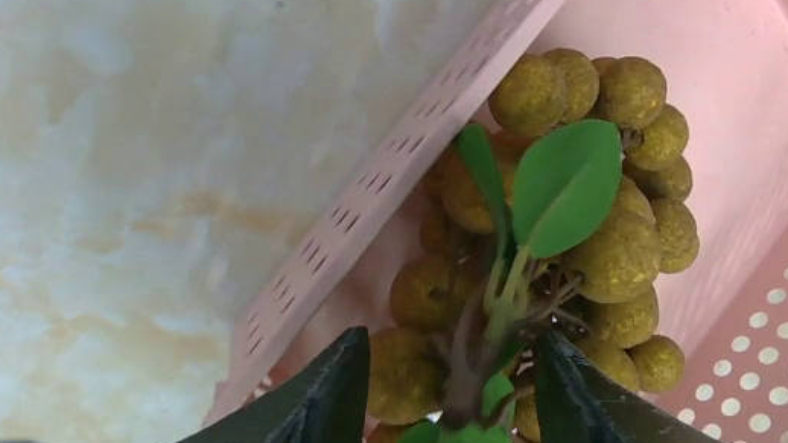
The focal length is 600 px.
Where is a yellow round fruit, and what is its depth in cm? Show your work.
Pixel: (527, 102)
Endpoints: (506, 130), (556, 68)
Size in the image = sqrt((556 - 506)^2 + (130 - 68)^2) = 80 px
True size ≈ 2.1 cm
Distance = focal length * true size / size in the image = 600 * 2.1 / 80 = 15.8 cm
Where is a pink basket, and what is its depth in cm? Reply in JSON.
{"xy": [767, 11], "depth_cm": 27.6}
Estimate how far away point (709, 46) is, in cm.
26.8
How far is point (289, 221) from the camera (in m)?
0.216
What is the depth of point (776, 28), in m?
0.280
